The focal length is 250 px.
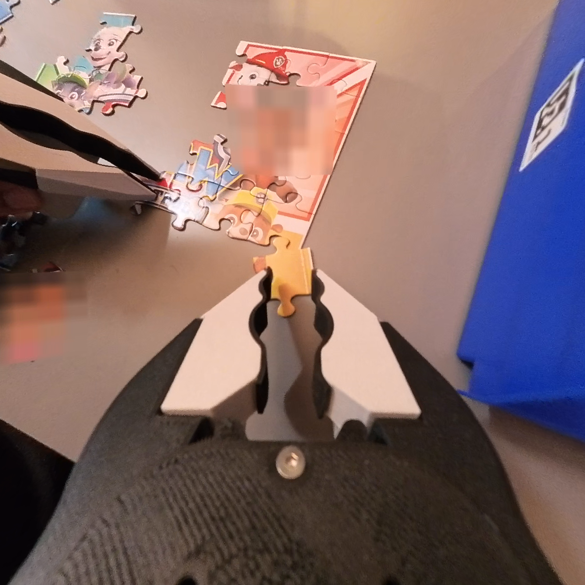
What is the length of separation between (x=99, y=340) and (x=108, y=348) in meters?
0.010

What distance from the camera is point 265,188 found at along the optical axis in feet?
0.593

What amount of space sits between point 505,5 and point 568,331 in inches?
10.28

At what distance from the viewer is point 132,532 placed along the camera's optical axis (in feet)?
0.135

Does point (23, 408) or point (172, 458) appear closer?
point (172, 458)

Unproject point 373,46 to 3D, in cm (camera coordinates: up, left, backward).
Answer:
(19.2, -6.3, -19.1)

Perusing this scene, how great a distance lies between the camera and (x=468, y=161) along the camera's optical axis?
0.163 meters

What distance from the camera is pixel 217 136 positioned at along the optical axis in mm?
196

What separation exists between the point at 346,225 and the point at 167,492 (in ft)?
0.519

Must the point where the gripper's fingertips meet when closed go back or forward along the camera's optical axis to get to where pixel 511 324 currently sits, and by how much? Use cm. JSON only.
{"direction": "back", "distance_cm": 5.6}

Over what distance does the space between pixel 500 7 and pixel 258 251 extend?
25.3 centimetres

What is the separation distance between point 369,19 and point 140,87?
0.201 metres

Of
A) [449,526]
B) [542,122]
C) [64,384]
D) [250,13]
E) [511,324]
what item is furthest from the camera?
[250,13]

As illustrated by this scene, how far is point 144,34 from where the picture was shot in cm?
23.0

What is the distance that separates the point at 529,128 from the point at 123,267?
0.933ft

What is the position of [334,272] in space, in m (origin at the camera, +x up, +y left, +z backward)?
(0.013, -0.028, -0.162)

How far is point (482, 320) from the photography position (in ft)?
0.397

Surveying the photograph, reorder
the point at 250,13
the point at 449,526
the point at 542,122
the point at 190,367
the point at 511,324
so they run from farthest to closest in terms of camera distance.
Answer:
the point at 250,13
the point at 542,122
the point at 511,324
the point at 190,367
the point at 449,526

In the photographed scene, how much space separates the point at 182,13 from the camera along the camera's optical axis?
228 millimetres

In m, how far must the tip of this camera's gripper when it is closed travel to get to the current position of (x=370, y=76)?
0.164

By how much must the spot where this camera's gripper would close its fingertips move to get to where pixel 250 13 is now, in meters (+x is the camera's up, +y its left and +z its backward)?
(0.231, 0.037, -0.063)

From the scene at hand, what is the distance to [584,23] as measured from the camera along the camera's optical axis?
4.94 inches

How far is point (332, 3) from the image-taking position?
0.205 meters

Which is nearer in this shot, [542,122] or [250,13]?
[542,122]

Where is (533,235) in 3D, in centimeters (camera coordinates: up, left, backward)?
(2.4, -10.1, -10.2)

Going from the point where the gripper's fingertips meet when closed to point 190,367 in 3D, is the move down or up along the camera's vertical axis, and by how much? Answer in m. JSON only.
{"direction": "down", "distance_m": 0.037}

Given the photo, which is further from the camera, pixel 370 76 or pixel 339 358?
pixel 370 76
